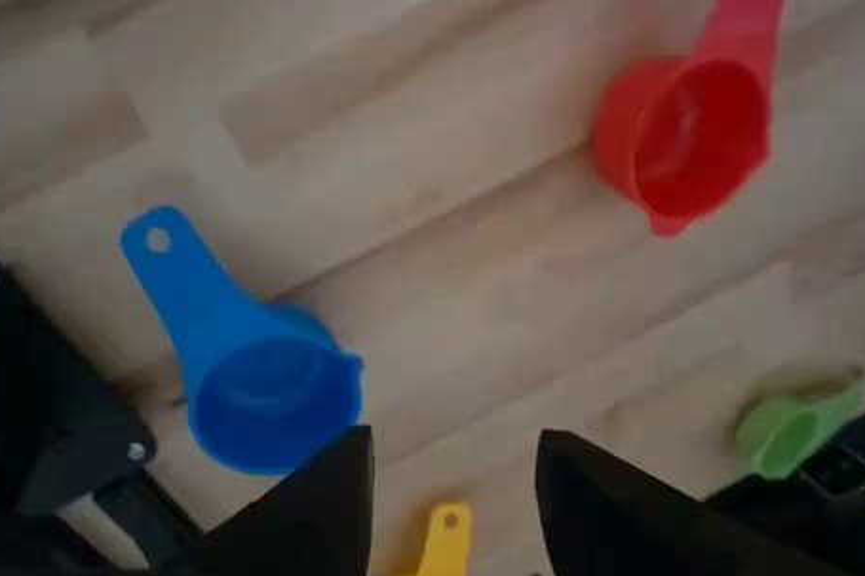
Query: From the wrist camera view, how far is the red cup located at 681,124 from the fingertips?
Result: About 28 cm.
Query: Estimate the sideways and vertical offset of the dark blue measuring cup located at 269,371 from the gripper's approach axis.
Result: 8 cm left and 7 cm down.
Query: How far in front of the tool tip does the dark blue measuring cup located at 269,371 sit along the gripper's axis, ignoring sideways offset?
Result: About 21 cm.
